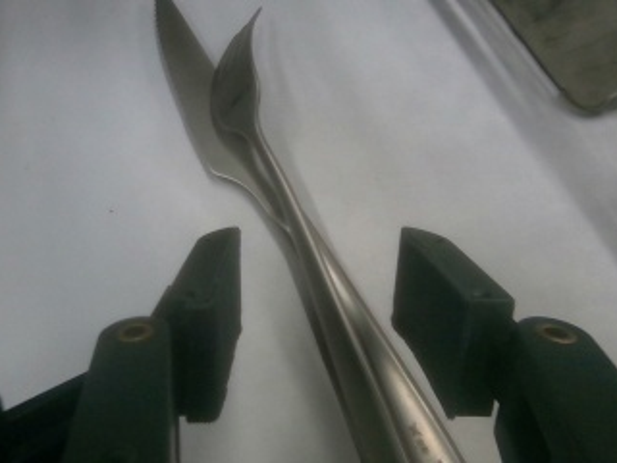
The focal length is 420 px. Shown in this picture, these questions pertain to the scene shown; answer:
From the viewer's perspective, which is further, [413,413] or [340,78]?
[340,78]

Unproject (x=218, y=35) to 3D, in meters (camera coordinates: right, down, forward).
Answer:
(-0.038, -0.083, 0.175)

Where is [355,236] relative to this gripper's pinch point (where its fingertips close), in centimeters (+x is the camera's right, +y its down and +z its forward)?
(1.4, -0.5, 3.1)

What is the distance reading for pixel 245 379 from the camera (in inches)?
4.87

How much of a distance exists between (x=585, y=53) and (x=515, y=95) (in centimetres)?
2.5

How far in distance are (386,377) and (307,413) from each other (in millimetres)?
25

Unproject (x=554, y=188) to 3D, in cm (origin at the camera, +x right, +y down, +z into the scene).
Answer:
(8.8, -1.6, 15.5)

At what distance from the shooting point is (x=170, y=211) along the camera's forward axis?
143 mm

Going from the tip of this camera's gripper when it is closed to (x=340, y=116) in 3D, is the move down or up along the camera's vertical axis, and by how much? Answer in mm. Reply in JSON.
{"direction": "up", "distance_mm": 51}

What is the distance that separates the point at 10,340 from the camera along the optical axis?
12.4 cm

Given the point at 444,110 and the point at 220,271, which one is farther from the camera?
the point at 444,110

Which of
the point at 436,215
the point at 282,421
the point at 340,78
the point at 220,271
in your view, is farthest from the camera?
the point at 340,78

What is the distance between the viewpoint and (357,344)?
0.127m

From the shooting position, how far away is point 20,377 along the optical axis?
0.393 ft

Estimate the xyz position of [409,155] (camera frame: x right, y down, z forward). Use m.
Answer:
(0.037, -0.028, 0.157)

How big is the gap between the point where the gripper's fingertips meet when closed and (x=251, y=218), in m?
0.039

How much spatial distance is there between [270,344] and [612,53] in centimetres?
14.9

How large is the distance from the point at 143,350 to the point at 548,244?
0.136 meters

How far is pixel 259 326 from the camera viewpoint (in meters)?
0.130

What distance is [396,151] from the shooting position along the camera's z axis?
158 mm

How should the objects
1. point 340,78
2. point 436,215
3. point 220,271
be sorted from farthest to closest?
point 340,78 → point 436,215 → point 220,271

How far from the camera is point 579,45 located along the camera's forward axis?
6.12 inches

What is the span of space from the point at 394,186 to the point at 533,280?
0.055m

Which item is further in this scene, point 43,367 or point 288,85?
point 288,85

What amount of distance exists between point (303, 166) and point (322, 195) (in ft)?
0.044

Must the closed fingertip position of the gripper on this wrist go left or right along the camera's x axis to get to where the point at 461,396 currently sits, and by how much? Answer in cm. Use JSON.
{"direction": "right", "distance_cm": 2.5}

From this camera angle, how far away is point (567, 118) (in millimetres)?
167
